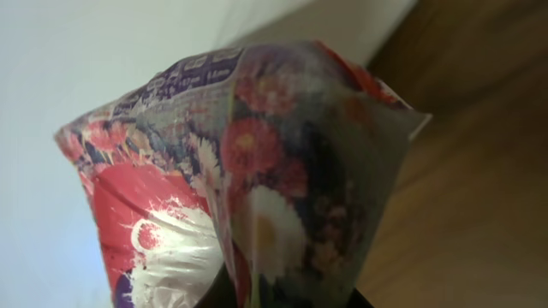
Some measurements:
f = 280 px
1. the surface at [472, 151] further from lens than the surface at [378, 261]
no
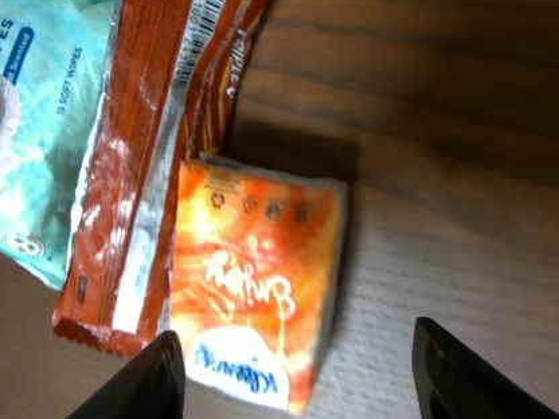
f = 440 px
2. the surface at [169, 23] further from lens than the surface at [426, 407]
yes
